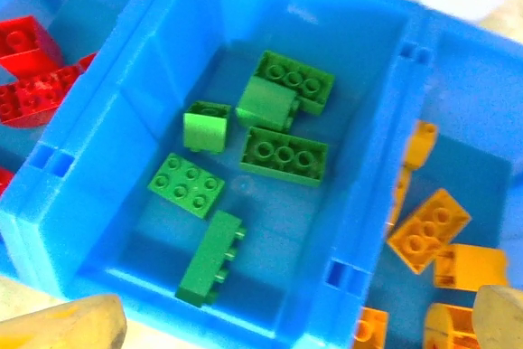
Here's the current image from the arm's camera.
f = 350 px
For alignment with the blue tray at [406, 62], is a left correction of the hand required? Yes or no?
no

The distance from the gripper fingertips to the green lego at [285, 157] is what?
About 19.1 centimetres from the green lego at [285, 157].

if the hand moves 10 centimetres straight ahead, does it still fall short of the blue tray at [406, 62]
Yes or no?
yes

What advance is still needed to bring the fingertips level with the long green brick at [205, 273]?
Estimated 11.4 centimetres.

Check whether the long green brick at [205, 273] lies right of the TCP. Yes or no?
no

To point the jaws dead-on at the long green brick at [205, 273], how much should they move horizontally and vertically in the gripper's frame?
Go 5.9 centimetres left and 8.8 centimetres down.

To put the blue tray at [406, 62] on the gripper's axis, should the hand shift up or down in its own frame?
For pointing at the blue tray at [406, 62], the required vertical shift in the gripper frame is up.

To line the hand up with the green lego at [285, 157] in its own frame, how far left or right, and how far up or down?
Move the gripper 0.6 centimetres left and 3.6 centimetres down.

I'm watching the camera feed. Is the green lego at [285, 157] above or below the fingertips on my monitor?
In the image, the green lego at [285, 157] is above the fingertips.

